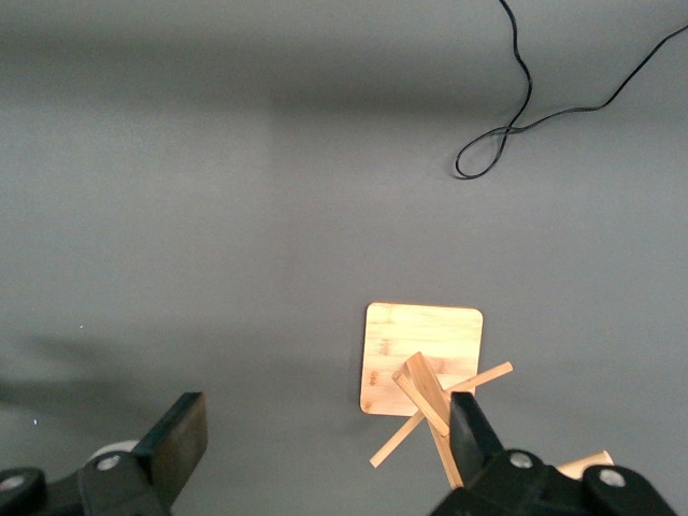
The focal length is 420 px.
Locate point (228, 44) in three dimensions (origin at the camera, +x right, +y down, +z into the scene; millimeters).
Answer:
(-157, -285, 548)

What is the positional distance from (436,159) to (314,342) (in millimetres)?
303

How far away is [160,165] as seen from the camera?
564mm

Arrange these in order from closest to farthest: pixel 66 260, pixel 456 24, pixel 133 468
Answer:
pixel 133 468 < pixel 456 24 < pixel 66 260

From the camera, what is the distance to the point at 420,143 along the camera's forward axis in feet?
1.834

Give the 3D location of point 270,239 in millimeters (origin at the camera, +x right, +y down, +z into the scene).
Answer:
(-105, -28, 573)

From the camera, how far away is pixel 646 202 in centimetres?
56.5

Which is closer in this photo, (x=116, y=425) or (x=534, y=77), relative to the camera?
(x=534, y=77)

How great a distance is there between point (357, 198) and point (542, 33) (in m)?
0.326

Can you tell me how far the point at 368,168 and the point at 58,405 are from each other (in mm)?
562

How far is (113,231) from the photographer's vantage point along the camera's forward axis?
574 mm

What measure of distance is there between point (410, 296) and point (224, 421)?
32.4 cm

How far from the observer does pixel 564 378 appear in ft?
1.938

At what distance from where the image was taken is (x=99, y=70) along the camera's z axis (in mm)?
552

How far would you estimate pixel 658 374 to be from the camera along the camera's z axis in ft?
1.934

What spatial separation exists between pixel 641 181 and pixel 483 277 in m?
0.251

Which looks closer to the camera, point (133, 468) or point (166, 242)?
point (133, 468)

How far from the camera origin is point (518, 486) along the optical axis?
3.72 inches

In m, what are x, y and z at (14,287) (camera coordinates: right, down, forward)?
(-0.471, 0.040, 0.583)

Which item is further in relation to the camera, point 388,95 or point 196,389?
point 196,389

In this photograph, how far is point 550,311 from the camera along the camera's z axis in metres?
0.581

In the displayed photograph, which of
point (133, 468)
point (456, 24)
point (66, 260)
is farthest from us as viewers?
point (66, 260)

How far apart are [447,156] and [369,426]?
39.6 cm
